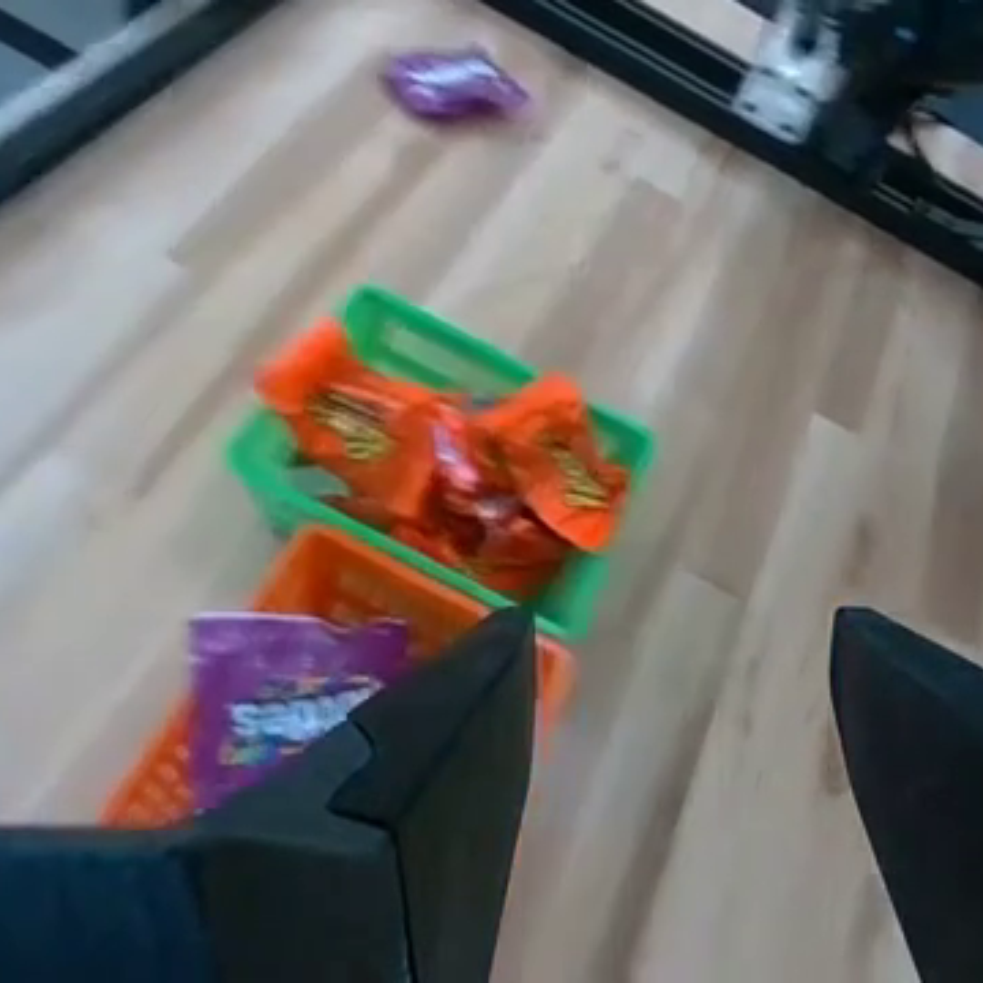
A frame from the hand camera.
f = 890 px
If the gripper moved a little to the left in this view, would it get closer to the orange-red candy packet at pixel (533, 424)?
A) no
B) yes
B
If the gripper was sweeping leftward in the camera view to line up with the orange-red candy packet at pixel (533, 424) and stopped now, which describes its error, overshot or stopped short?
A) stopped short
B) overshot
A
